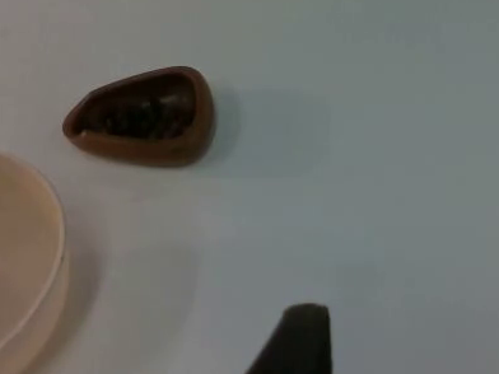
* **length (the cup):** 9.5 centimeters.
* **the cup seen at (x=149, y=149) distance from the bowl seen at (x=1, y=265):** 10.6 centimeters.
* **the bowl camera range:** 45.3 centimeters.
